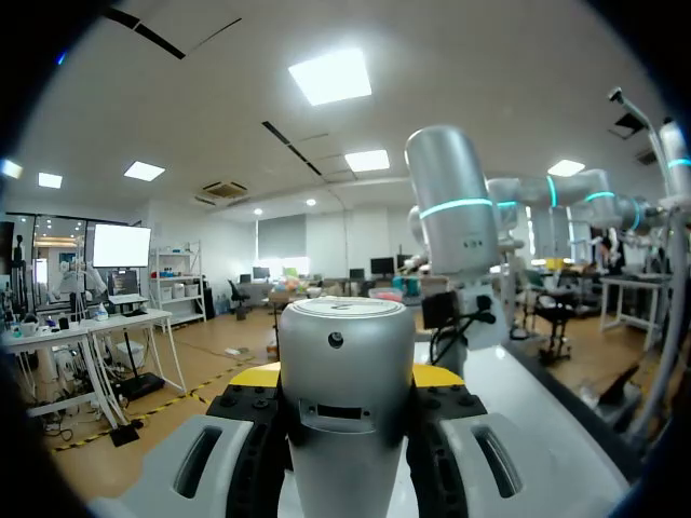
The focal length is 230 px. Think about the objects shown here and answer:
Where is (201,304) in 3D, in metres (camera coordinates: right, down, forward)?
(-3.175, 0.804, 4.075)

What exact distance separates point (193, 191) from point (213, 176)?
0.793 meters

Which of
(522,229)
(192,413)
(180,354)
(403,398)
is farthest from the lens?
(522,229)

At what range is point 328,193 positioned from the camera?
4398mm

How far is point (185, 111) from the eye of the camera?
4.608 feet

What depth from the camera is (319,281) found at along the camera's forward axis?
4.703 meters

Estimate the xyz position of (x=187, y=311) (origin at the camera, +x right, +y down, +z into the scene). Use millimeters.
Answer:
(-3389, 919, 3804)

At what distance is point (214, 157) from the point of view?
2444 millimetres

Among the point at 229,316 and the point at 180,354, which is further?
the point at 229,316

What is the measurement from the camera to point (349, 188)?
4.178 meters

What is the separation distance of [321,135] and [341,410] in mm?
2928

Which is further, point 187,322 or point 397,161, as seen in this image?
point 187,322

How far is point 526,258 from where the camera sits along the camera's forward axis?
369.5 centimetres

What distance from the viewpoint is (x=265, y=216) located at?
210.22 inches

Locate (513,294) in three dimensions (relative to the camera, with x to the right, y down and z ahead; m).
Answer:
(1.671, 0.278, 1.914)

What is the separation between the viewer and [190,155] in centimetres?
223.2

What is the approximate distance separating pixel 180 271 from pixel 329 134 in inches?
156.65

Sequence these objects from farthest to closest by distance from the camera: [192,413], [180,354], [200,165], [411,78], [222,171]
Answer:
[222,171], [200,165], [180,354], [411,78], [192,413]

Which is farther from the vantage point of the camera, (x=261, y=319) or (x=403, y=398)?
(x=261, y=319)

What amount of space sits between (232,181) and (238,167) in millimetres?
564

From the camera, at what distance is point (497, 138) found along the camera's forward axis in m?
2.257

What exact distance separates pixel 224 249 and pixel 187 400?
4.292 m

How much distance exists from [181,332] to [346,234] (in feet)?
12.855
